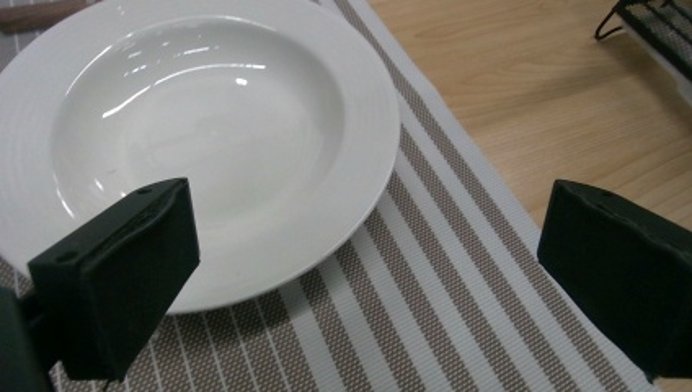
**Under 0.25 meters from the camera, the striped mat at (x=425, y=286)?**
Yes.

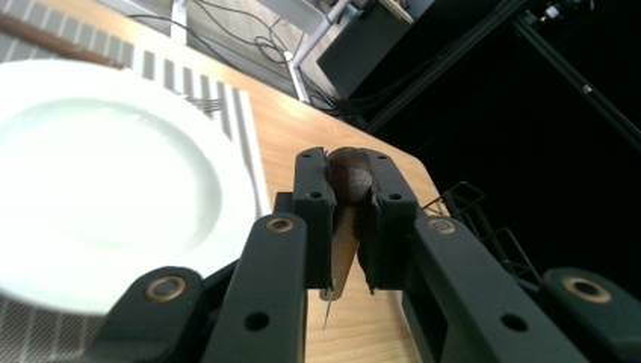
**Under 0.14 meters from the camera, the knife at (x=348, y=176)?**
Yes.

